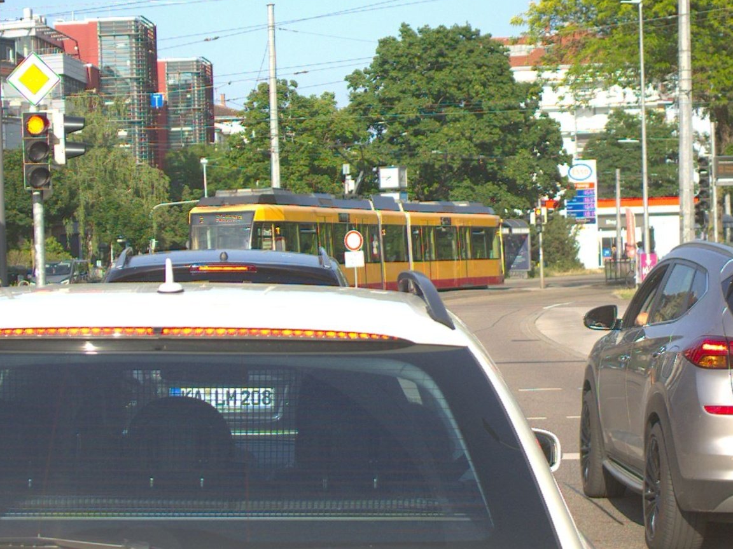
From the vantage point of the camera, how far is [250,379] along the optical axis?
3787mm

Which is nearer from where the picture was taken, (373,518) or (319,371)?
(373,518)

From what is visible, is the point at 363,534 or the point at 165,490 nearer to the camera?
the point at 165,490

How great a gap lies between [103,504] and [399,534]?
27.8 inches

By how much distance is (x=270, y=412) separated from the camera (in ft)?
12.0

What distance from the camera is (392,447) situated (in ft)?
12.1

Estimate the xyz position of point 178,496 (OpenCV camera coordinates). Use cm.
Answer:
(-30, 35, 347)

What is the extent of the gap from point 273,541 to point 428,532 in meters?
0.26

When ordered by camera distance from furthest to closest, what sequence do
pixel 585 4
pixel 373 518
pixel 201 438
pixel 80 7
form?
pixel 585 4
pixel 80 7
pixel 201 438
pixel 373 518

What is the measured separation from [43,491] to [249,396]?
1.48 feet

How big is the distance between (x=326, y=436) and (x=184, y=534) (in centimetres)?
28

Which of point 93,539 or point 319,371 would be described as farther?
point 319,371

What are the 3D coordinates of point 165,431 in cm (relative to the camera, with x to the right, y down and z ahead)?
(-34, 26, 363)

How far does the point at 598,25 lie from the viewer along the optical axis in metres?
70.6

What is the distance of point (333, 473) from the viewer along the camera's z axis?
3.40m

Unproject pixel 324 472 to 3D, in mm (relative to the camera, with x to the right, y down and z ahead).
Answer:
(-68, 325, 3593)

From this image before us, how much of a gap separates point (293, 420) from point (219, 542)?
0.26 m

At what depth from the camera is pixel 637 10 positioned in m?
68.7

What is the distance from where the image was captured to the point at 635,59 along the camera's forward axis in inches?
2700

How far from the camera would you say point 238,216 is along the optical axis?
61023 mm

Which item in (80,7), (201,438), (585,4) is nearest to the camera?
(201,438)

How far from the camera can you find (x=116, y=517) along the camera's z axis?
350 centimetres

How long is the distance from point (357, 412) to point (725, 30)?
218 ft
